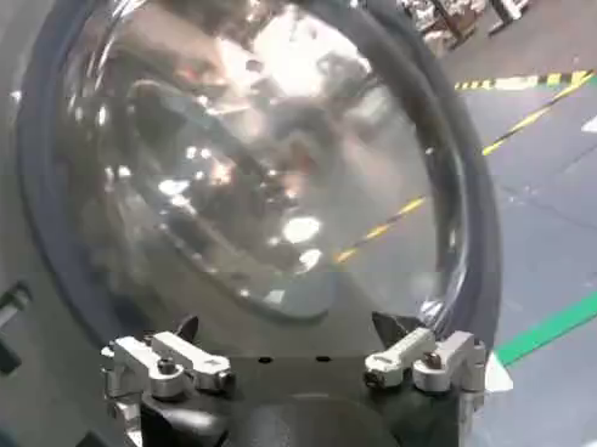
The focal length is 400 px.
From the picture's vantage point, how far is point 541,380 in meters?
0.668

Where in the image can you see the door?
(247,182)

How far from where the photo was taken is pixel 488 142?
184.2 cm

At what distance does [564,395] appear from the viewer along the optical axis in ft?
2.034

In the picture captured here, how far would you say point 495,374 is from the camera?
2.425ft

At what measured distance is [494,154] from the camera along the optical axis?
1.658m

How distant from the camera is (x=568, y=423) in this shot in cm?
58.1
